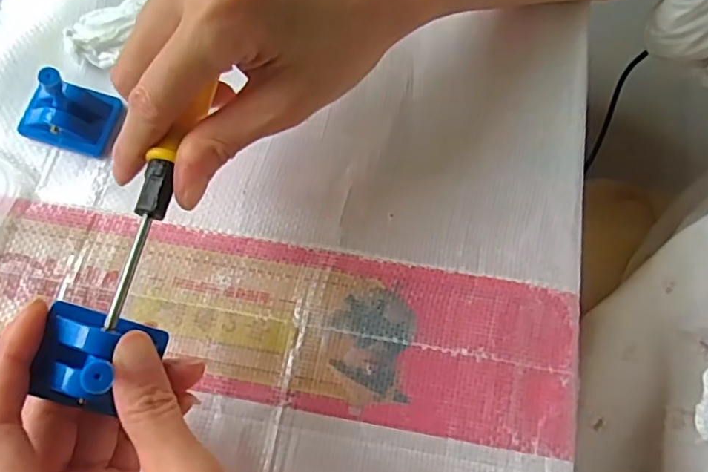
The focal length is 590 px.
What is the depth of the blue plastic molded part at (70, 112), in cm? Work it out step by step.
Endpoints: (30, 98), (118, 132)
Physical size ≈ 4.7 cm
Size in pixels = √((118 - 30)² + (132 - 98)²) = 94 px
Depth = focal length × physical size / size in pixels = 590 × 4.7 / 94 = 29.5 cm
